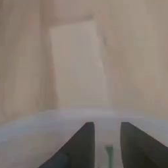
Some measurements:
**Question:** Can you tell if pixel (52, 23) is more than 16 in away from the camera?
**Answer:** no

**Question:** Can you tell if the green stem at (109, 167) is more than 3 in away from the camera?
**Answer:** yes

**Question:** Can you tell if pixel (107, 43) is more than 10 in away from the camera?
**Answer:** no

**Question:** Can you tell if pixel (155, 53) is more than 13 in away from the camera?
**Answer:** no

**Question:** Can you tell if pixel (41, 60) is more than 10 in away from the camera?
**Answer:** no

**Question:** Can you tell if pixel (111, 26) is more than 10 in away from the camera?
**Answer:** no

